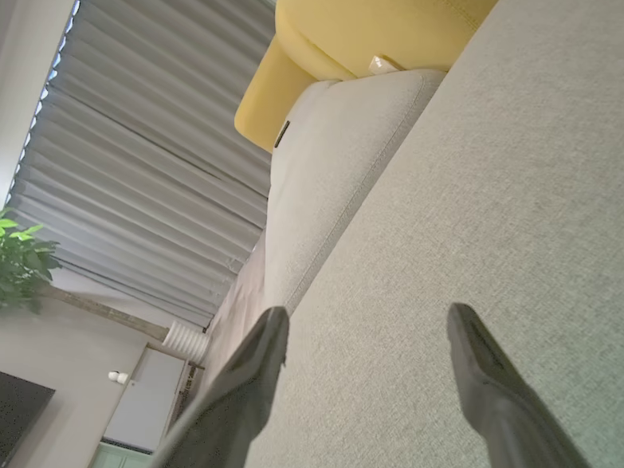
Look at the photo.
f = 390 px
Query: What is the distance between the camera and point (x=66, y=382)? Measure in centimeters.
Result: approximately 293.9 centimeters
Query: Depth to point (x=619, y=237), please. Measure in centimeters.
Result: approximately 14.4 centimeters
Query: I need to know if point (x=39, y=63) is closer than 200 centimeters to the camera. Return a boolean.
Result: false
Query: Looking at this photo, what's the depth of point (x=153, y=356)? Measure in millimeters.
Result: approximately 3101 millimeters
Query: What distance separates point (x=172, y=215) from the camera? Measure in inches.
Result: approximately 158.0 inches
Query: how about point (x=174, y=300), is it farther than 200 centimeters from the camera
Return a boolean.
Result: true
